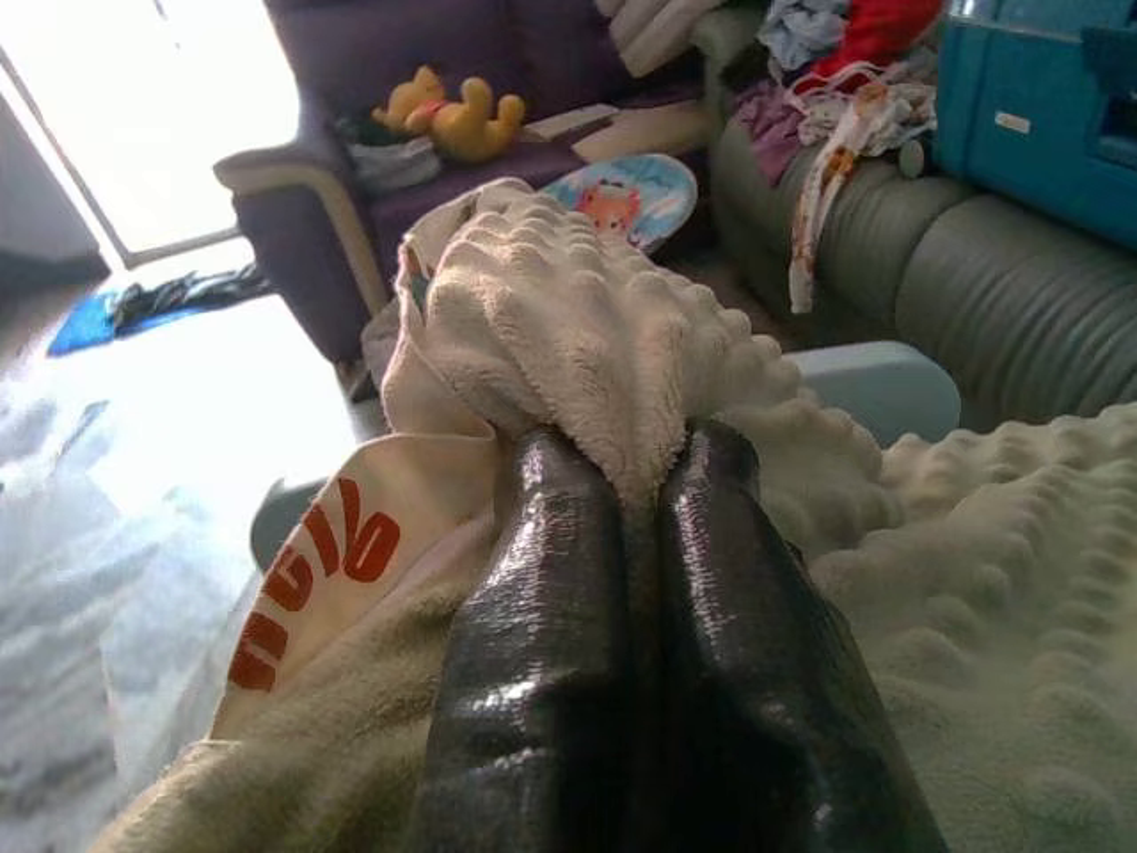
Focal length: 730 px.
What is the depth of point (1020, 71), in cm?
77.7
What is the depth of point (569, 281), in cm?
12.6
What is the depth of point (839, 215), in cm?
102.3
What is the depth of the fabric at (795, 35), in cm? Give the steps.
True size ~ 14.1 cm
Endpoints: (757, 35), (841, 35)
Apparent size = 841 - 757 = 84 px
Distance from the camera = focal length * true size / apparent size = 730 * 14.1 / 84 = 122.5 cm
